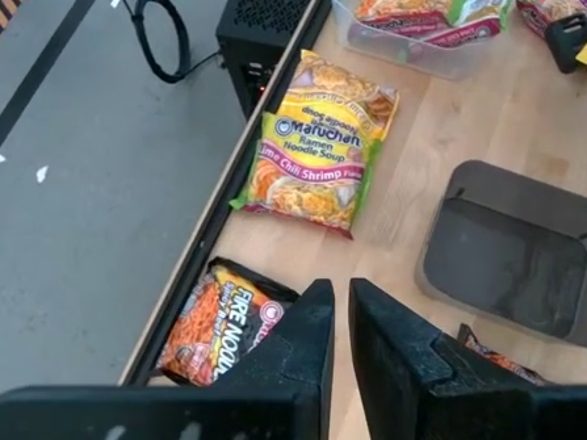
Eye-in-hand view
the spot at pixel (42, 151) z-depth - 1.5 meters.
